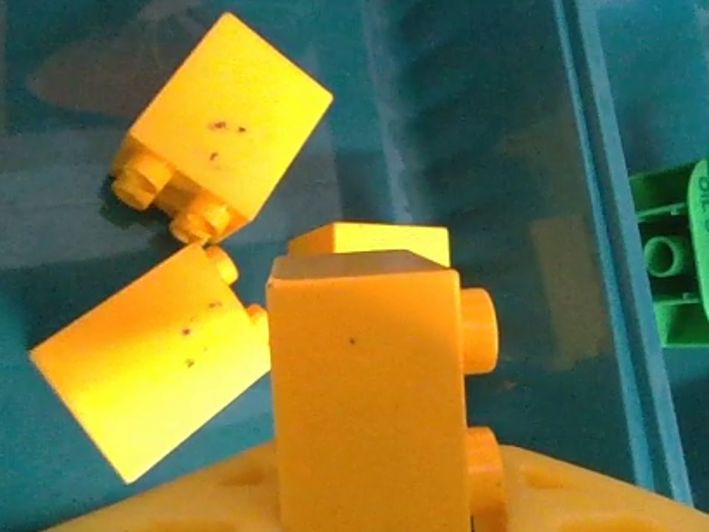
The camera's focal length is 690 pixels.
depth of the spot at pixel <429, 286>
Measure in centimetres. No need to be exact. Format: JSON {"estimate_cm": 7}
depth of the upright yellow lego located at <359, 434>
Measure in centimetres. No need to be exact. Format: JSON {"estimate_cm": 7}
depth of the spot at pixel <333, 243>
Measure in centimetres. No need to be exact. Format: JSON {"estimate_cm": 16}
